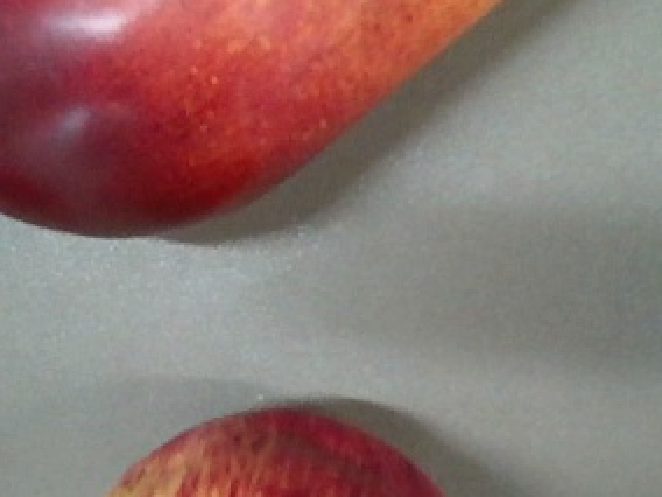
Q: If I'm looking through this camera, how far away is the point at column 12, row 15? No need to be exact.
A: 14 cm
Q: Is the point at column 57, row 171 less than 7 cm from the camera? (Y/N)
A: N
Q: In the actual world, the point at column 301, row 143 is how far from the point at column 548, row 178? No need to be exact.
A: 5 cm
